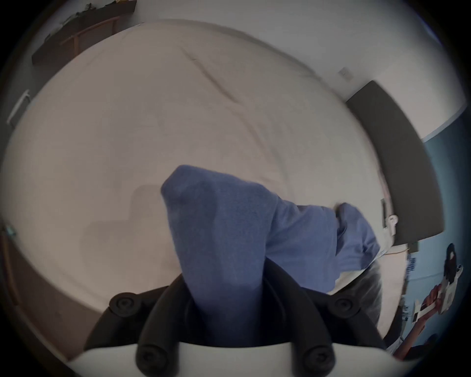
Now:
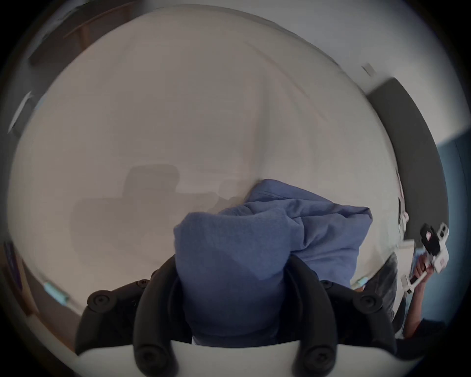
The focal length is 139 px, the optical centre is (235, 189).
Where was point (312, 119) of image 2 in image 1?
[216, 103]
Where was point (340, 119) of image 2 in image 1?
[277, 105]
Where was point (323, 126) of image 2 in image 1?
[234, 108]
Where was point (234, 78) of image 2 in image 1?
[142, 82]
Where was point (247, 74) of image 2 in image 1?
[157, 77]
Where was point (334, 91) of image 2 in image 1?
[285, 84]
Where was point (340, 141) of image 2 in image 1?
[262, 123]
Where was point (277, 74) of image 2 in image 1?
[195, 71]
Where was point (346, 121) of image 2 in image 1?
[288, 108]
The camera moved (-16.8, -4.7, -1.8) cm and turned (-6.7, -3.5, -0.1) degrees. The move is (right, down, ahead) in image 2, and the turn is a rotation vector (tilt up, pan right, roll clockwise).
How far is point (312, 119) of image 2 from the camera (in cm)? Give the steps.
In image 1: (216, 103)
Lens distortion: too large to triangulate
Depth by eye ≈ 22.0 cm
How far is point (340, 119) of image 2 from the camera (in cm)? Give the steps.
In image 1: (277, 105)
Lens distortion: too large to triangulate
Depth by eye ≈ 28.0 cm
